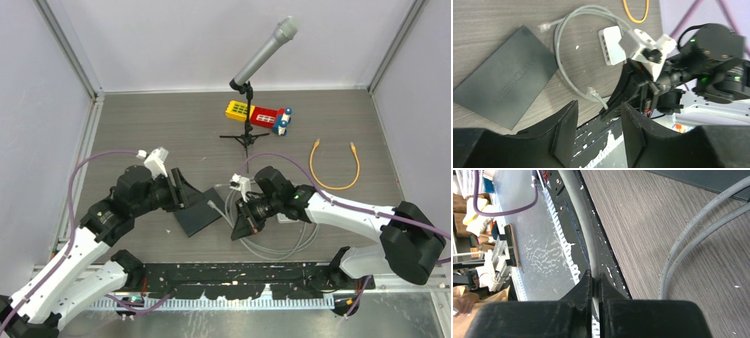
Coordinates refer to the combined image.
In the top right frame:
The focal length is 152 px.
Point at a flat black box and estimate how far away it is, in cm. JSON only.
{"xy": [505, 87], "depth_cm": 24.7}
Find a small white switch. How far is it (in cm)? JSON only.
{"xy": [612, 45], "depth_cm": 43.1}
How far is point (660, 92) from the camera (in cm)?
24.8
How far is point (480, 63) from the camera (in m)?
0.242
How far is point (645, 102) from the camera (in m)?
0.258
